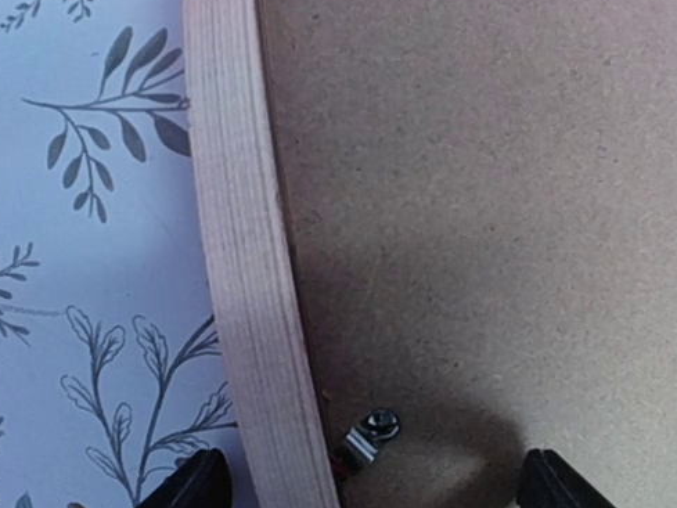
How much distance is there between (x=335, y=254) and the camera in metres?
0.101

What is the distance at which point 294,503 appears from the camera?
0.085 meters

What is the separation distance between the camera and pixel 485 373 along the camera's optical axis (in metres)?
0.101

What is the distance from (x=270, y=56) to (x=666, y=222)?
0.108 m

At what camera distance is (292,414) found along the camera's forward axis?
8.5cm

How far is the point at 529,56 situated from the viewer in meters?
0.103

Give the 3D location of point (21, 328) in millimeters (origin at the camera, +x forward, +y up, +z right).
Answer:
(95, -18, -76)

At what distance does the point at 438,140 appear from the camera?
102 millimetres

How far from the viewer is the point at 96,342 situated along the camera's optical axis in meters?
0.098

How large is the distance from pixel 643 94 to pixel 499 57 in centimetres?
4.3

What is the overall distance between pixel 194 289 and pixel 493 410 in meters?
0.073

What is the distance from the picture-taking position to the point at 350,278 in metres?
0.101

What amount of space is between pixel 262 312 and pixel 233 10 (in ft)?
0.199

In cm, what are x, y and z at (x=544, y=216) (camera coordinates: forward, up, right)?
(10.2, 0.9, 4.8)

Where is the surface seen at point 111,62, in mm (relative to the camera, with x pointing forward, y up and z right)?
(99, 45, -56)

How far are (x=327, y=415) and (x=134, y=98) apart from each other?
0.277 ft

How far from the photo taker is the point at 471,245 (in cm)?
10.2

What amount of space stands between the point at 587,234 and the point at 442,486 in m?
0.069
